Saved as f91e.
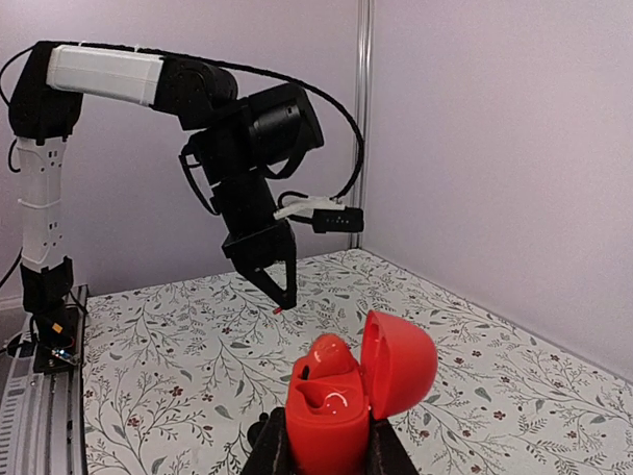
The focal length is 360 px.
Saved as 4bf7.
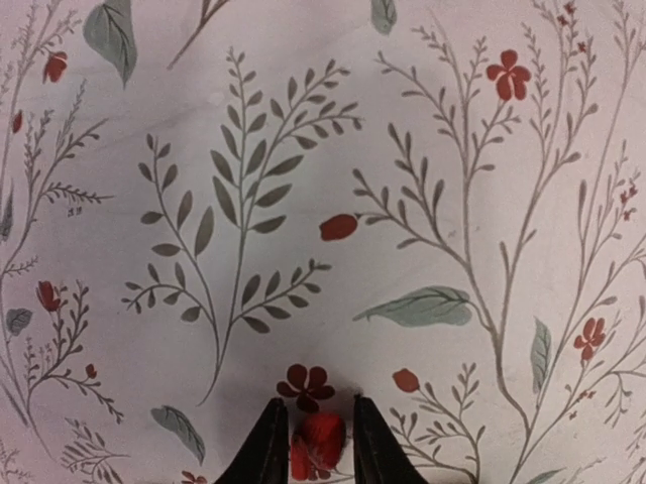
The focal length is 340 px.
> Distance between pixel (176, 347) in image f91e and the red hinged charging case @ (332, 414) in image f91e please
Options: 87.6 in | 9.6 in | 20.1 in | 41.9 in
20.1 in
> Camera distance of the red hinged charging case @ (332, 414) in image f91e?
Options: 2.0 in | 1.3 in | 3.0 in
3.0 in
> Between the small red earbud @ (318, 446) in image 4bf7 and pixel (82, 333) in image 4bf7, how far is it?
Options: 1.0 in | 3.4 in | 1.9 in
3.4 in
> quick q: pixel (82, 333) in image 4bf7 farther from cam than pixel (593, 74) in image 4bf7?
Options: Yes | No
Yes
